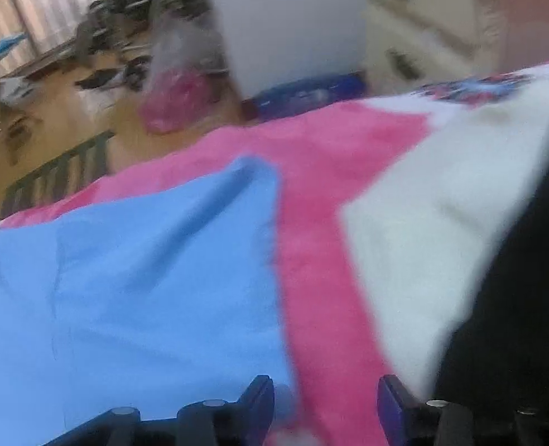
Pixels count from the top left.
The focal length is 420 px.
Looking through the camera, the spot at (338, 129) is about 11 inches away.
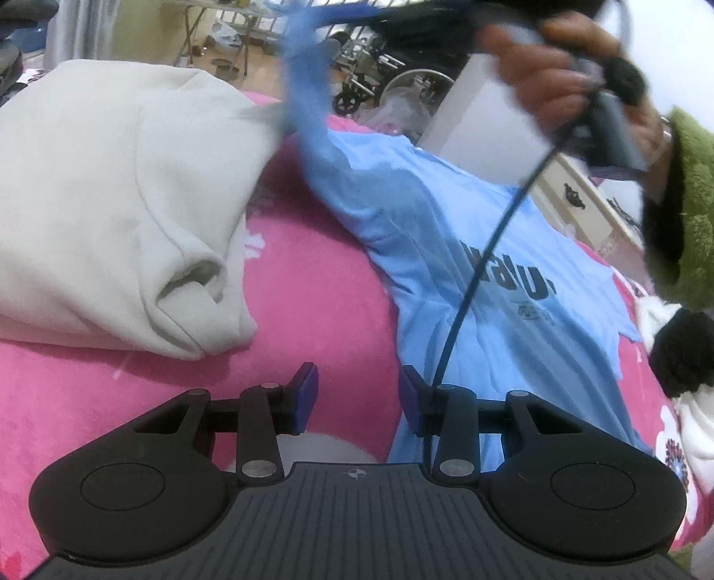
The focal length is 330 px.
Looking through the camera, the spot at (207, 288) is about 5 inches away.
